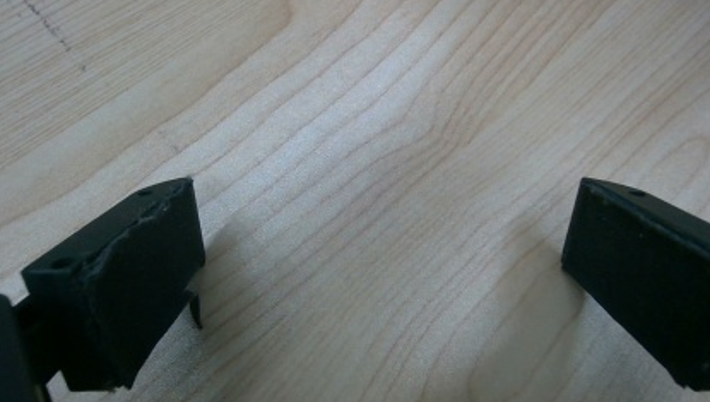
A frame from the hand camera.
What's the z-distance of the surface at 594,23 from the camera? roughly 5.0 inches
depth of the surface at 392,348 roughly 3.4 inches
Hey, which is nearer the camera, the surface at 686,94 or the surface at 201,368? the surface at 201,368
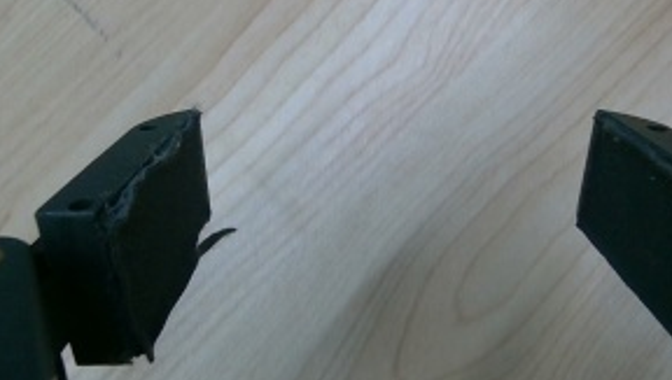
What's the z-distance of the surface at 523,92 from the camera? roughly 5.4 inches
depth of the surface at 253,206 roughly 5.9 inches
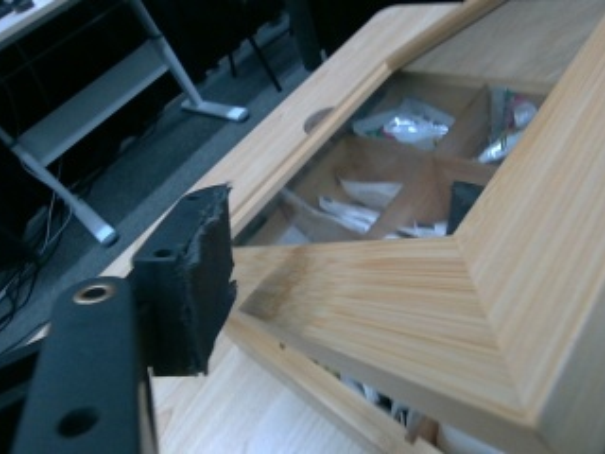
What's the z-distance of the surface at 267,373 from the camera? roughly 10.6 inches
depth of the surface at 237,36 roughly 93.3 inches
